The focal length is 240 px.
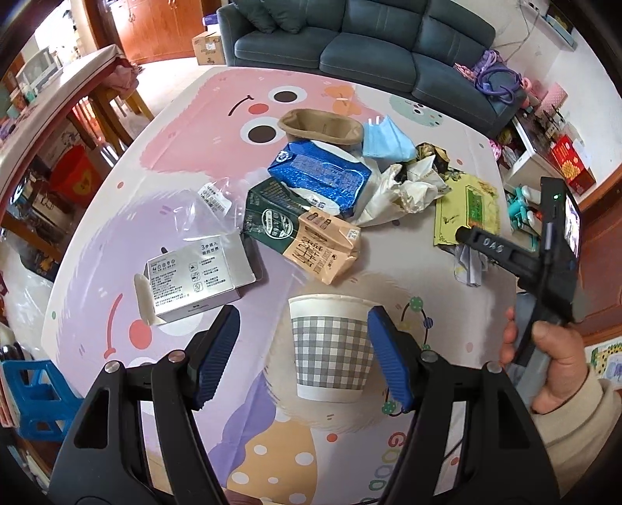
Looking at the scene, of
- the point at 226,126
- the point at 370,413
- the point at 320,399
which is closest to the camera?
the point at 320,399

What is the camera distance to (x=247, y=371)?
0.688 feet

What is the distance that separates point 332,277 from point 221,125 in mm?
302

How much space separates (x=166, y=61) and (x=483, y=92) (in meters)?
3.239

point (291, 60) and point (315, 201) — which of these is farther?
point (291, 60)

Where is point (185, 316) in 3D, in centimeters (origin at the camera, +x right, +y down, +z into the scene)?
(-12.7, 7.6, 22.5)

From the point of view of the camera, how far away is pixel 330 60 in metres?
1.142

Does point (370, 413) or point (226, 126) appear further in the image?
point (226, 126)

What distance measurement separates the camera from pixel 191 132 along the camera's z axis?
0.333 meters

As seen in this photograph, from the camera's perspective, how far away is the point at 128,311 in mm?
221

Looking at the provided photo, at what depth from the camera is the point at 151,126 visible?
34.2 cm

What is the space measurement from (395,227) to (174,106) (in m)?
0.460

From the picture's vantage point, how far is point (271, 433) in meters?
0.185

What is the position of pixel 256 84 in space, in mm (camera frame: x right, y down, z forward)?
(-96, -324, 396)

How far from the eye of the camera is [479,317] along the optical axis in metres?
0.238

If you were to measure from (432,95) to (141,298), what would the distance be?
1.646 meters

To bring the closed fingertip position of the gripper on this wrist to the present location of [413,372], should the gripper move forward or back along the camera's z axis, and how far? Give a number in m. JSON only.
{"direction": "back", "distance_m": 0.065}

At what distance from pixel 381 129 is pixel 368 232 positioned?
0.138 m

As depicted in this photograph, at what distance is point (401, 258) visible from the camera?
0.871 ft

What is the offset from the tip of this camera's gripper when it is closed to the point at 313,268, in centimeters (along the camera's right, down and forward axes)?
(0.8, -1.3, 9.7)

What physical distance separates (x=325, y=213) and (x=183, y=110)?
1.185 feet

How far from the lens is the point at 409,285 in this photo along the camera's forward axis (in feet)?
0.830

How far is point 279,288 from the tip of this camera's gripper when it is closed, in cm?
11.8

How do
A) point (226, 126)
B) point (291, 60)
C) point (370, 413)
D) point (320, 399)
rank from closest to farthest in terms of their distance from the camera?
point (320, 399)
point (370, 413)
point (226, 126)
point (291, 60)

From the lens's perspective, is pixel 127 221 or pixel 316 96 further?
pixel 316 96

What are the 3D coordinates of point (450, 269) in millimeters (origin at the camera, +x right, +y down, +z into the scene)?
(185, 31, 262)

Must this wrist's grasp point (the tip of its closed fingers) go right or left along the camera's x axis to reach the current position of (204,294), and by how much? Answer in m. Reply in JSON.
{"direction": "left", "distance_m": 0.097}
